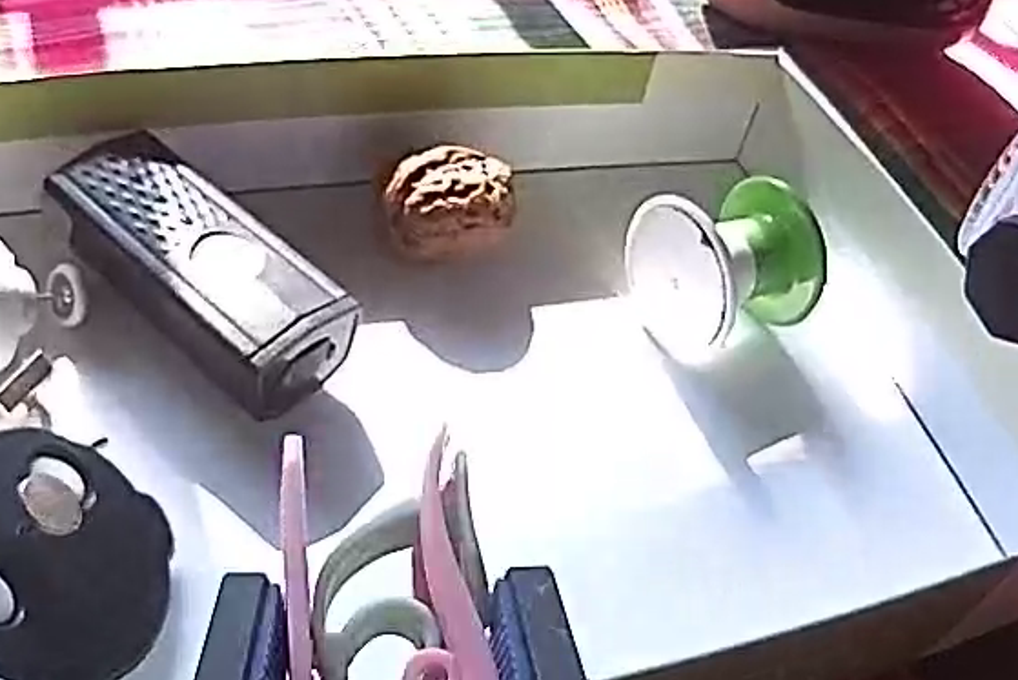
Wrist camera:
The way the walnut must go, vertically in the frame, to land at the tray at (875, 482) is down.
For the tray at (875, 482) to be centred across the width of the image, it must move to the left.
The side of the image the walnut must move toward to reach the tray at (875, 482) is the right.
